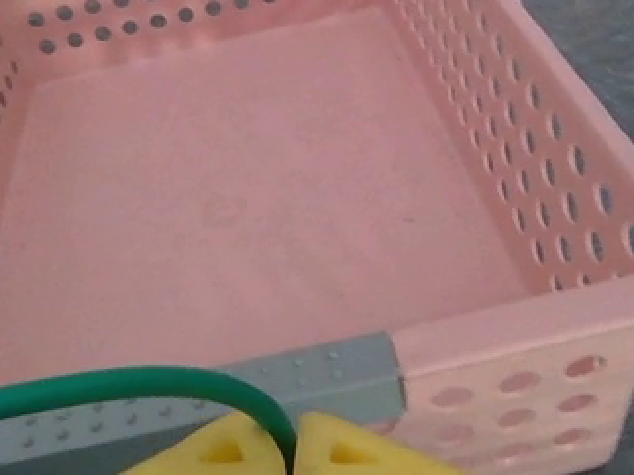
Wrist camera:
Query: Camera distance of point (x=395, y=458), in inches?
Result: 3.2 inches
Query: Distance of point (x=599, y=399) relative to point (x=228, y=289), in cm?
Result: 13.2 centimeters
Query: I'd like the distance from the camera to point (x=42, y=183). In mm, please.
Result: 329 millimeters
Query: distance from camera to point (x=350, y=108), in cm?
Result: 33.6 centimeters
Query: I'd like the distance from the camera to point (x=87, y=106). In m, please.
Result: 0.370 meters
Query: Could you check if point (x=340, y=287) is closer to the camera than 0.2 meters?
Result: no
